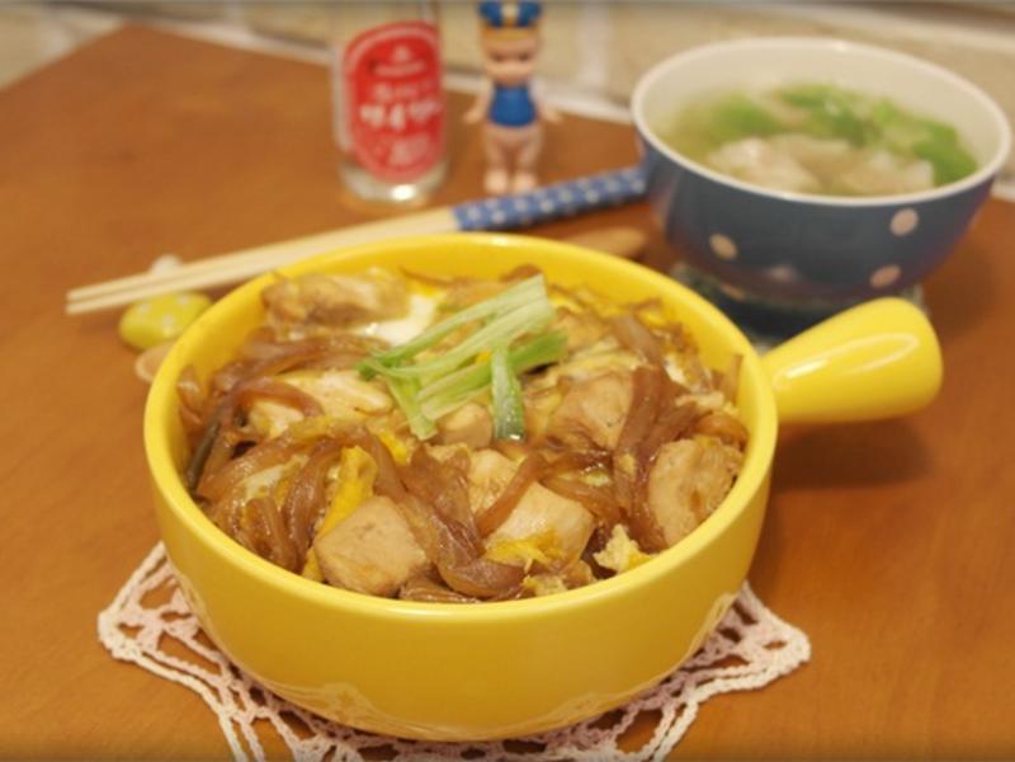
Work out how far the chicken piece seen at 336,299 is from the yellow ceramic bowl seen at 513,635. Use inches. Tell me briefly. I'd say 5.0 inches.
How much does the yellow ceramic bowl seen at 513,635 measure along its longest side? Use inches. Tell me briefly. My estimate is 7.4 inches.
Let me know whether the green onion garnish seen at 468,360 exceeds 3 inches in width. Nope
How long would the chicken piece seen at 336,299 be if I held it up to a ruler? Use inches. Tell me briefly. Somewhere around 1.6 inches.
Taking depth into account, what's the distance between the wooden chopstick seen at 366,233 and the green onion garnish seen at 468,360? Use inches. Tell me briefly. Just about 5.6 inches.
